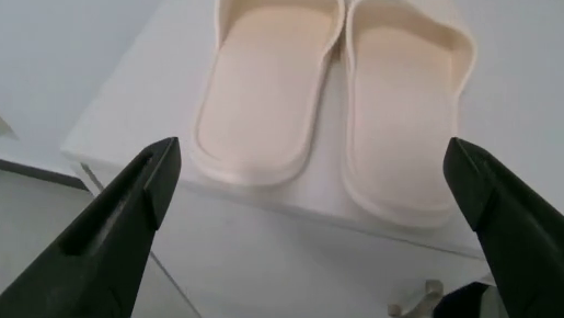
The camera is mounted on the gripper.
In the actual world, point <528, 246> is how far from point <518, 186>, in millimetres? Reply in plain English.
18 millimetres or so.
distance camera point <518, 186>
I need it in millimetres. Reply in plain English.
91 millimetres, roughly.
In terms of distance to the camera, which is greater: point <533, 217> or point <447, 203>? Reply in plain English.
Point <447, 203>, by depth.
Estimate how far from the lens point <483, 190> is. I need it in millimetres. Reply in plain English.
I'd say 98 millimetres.
Identify whichever of point <528, 246> and point <210, 88> lies farther from the camera. Reply in plain English.
It would be point <210, 88>.
What's the straight distance from point <556, 253> over to point <447, 203>, in millimetres? Reply in plain English.
Estimated: 124 millimetres.
Work out how far point <556, 253> is from the camera's viewpoint. I need it in millimetres. Reply in plain English.
73 millimetres from the camera.
